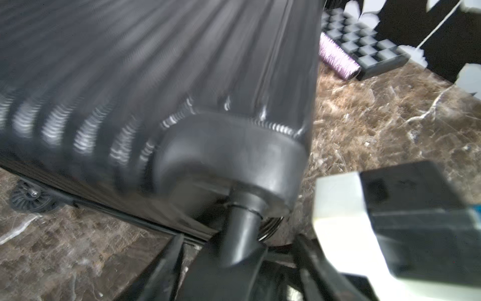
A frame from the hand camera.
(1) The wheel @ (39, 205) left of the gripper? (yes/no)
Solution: Yes
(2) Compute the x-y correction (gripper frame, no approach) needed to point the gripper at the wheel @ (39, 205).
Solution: 30.9 centimetres left, 10.7 centimetres down
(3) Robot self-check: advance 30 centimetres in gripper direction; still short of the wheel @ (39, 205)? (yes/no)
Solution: No
